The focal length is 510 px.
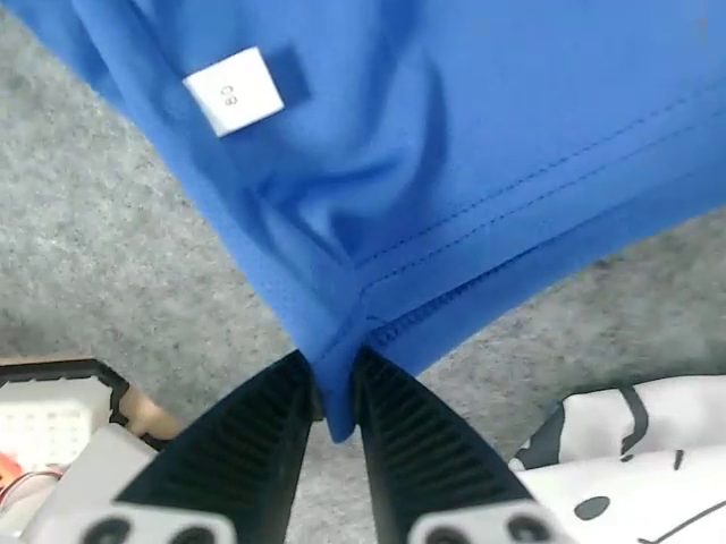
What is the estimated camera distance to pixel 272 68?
0.135 m

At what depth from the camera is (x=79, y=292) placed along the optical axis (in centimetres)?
19.6

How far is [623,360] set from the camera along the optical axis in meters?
0.178

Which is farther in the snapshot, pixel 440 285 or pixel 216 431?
pixel 440 285

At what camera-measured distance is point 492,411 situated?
0.654 feet

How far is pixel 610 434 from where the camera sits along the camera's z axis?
16.9cm

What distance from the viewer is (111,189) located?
0.170m

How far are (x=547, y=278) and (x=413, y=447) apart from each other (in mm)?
73

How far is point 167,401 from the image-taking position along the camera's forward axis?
0.220 metres

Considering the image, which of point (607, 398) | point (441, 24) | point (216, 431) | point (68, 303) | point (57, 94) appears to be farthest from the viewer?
point (68, 303)

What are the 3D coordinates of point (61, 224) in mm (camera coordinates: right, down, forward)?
(-110, -17, 180)

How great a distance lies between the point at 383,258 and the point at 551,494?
0.299 feet

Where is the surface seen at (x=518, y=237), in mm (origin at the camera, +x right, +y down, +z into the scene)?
(40, -10, 140)

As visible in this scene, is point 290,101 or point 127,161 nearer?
point 290,101

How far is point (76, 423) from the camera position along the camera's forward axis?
0.696ft

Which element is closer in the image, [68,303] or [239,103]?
[239,103]

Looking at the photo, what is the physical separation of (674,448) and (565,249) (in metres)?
0.074

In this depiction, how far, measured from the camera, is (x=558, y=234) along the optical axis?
0.140 metres

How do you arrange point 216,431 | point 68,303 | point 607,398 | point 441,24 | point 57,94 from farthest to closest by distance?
1. point 68,303
2. point 607,398
3. point 57,94
4. point 441,24
5. point 216,431

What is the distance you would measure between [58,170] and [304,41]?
0.097 m

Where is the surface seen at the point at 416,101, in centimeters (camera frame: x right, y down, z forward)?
(1.1, -4.5, 13.4)

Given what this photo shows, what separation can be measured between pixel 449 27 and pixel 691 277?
10.5 centimetres
